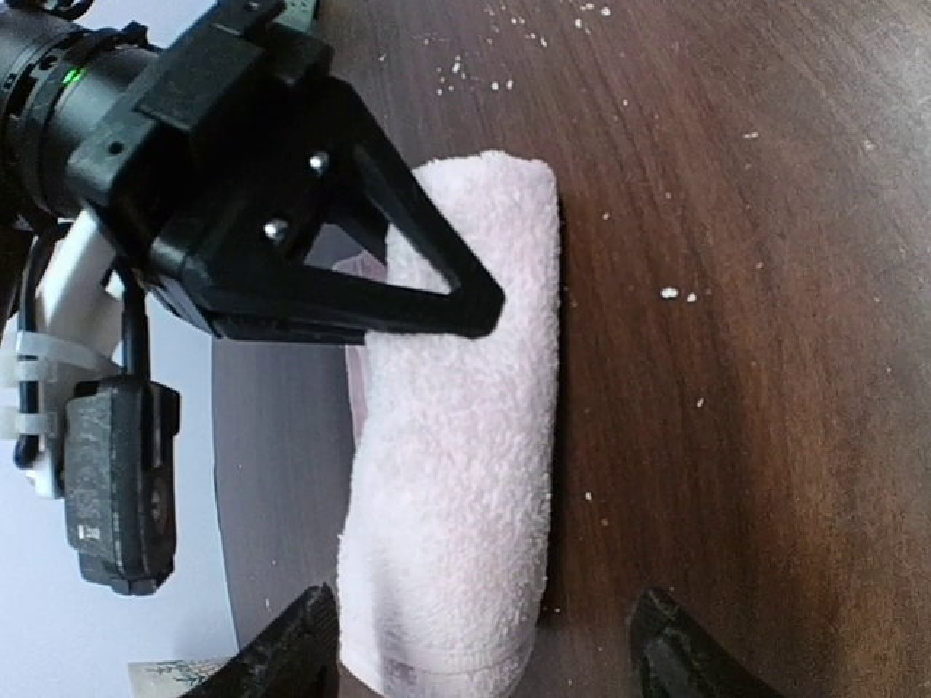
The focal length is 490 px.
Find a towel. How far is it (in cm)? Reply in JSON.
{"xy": [447, 522], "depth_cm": 11.1}
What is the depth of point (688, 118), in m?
0.126
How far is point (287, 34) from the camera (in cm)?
9.6
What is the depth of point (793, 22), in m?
0.098
